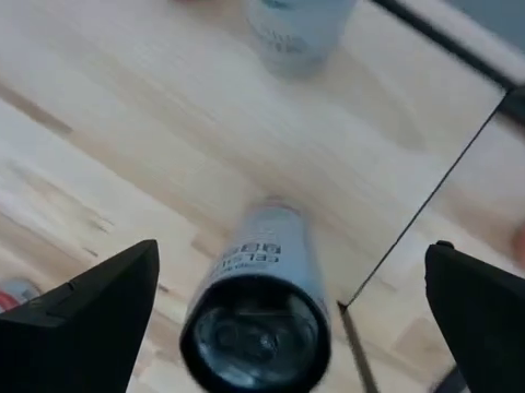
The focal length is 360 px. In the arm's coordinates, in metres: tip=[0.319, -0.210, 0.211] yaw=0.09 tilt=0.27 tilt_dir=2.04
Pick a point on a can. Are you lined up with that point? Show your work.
Can: pixel (256, 317)
Where the gripper would land: (298, 200)
Gap right in the image ≈ -0.014 m
Gap up in the image ≈ -0.024 m
Image right, in the arm's axes = (cos(yaw), sin(yaw)) = (cos(0.09), sin(0.09)) = (0.996, 0.090)
Image up, in the arm's axes = (-sin(yaw), cos(yaw)) = (-0.090, 0.996)
Move = gap right × image right + gap up × image up = -0.014 × (0.996, 0.090) + (-0.024) × (-0.090, 0.996) = (-0.012, -0.025) m
New position = tip + move = (0.319, -0.210) + (-0.012, -0.025) = (0.307, -0.235) m
Distance to move = √((-0.012)² + (-0.025)²) = 0.028 m
Lined up (within 0.02 m)? 0.028 ≥ 0.02, so no
